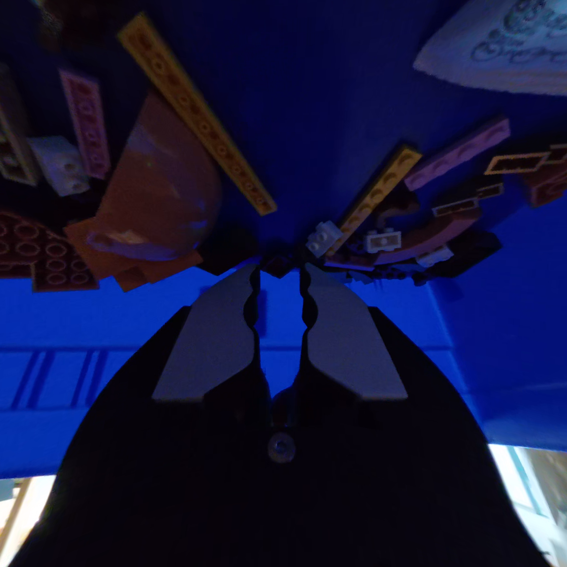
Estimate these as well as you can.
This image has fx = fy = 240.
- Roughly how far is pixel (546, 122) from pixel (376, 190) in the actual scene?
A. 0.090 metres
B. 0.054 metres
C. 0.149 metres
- B
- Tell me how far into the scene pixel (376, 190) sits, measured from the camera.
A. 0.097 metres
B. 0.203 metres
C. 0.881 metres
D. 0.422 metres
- A
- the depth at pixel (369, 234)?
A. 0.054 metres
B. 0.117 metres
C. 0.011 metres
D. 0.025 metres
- B
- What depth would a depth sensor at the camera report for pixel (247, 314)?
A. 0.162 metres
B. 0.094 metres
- B
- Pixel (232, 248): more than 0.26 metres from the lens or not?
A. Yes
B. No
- B
